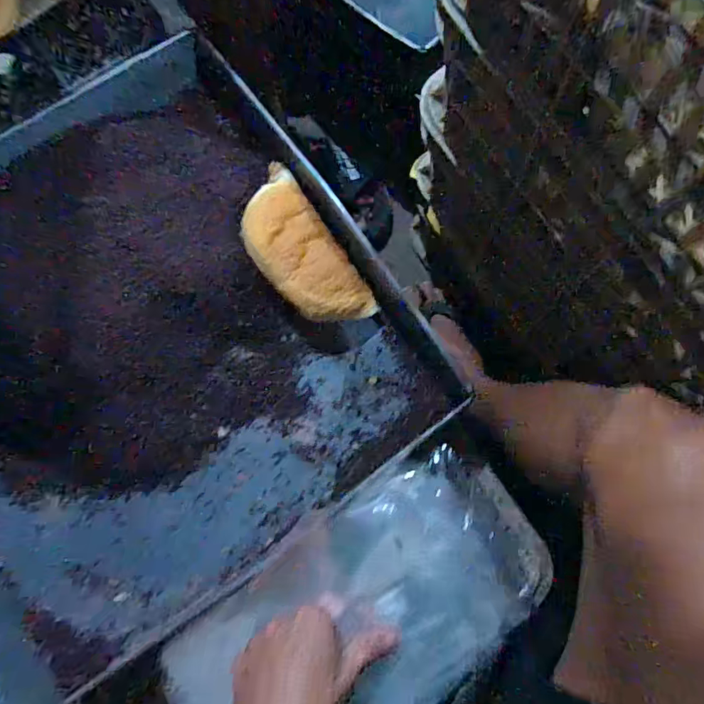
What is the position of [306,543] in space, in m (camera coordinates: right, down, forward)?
(-0.041, 0.177, 0.457)

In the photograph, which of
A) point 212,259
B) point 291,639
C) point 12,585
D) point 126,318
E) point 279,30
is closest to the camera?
point 291,639

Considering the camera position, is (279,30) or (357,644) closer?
(357,644)

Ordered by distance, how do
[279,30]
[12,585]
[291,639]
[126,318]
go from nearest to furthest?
[291,639] < [12,585] < [126,318] < [279,30]

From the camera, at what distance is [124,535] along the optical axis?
1.565ft

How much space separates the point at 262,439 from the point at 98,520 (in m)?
0.17

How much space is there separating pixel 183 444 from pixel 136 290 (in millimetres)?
164

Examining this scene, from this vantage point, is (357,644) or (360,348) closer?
(357,644)

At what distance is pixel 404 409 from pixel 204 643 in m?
0.27

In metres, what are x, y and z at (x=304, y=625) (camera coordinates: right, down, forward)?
(-0.034, 0.198, 0.357)

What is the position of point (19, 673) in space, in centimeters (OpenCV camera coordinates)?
(-27.3, 26.6, 42.2)

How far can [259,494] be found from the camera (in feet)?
1.56

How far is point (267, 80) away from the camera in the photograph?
66.7 centimetres

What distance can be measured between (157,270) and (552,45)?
416mm

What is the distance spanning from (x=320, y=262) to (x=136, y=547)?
1.034 feet

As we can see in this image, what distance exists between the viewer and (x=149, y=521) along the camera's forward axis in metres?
0.48

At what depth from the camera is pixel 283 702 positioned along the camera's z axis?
32.4 centimetres

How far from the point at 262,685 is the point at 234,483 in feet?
0.61

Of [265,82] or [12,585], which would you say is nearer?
[12,585]

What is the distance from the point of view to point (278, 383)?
50.2 cm

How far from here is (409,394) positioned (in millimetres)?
493

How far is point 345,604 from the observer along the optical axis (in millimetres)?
421

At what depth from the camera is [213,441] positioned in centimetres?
49.3
